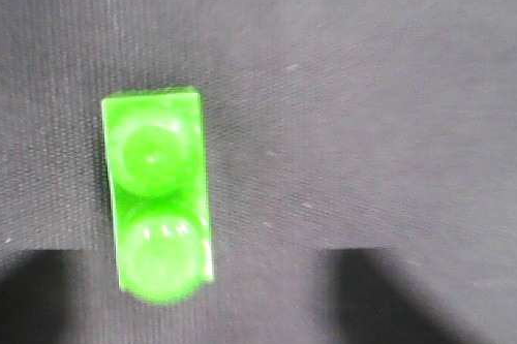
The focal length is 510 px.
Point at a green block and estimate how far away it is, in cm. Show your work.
Position in the image: (152, 128)
Edge pixels: (150, 91), (166, 302)
Size in the image = sqrt((166 - 150)**2 + (302 - 91)**2) = 212 px
Real size ~ 6.6 cm
Depth = focal length * real size / size in the image = 510 * 6.6 / 212 = 15.9 cm
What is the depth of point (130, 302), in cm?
20.9
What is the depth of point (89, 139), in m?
0.198
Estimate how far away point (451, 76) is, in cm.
19.1
